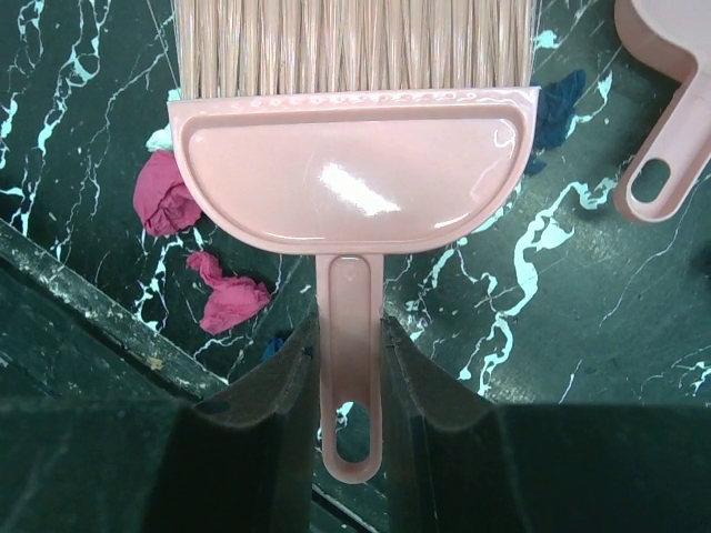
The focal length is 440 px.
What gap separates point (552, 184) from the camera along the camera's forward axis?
248 mm

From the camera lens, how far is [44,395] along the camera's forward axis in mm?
338

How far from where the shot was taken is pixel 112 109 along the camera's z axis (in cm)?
29.9

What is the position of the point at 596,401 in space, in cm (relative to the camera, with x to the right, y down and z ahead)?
(14.2, 7.7, 25.5)

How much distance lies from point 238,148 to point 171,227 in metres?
0.163

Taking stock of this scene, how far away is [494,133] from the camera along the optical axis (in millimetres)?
135

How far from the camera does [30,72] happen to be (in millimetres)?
309

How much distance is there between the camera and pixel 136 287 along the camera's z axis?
31.1 centimetres

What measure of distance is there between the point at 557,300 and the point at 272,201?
18.6 centimetres

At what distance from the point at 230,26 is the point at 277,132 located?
0.124 ft

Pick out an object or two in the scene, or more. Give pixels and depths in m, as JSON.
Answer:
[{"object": "pink dustpan", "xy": [687, 124], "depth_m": 0.200}, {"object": "pink brush", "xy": [353, 168], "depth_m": 0.140}]

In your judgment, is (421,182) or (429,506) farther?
(421,182)

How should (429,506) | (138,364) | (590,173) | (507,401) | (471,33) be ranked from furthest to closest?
(138,364) → (507,401) → (590,173) → (471,33) → (429,506)

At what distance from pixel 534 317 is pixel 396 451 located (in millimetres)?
186

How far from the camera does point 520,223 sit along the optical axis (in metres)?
0.253

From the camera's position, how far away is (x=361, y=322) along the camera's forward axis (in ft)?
0.478

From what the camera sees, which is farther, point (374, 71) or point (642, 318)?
point (642, 318)

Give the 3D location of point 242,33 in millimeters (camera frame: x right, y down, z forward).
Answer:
(-37, -77, 141)
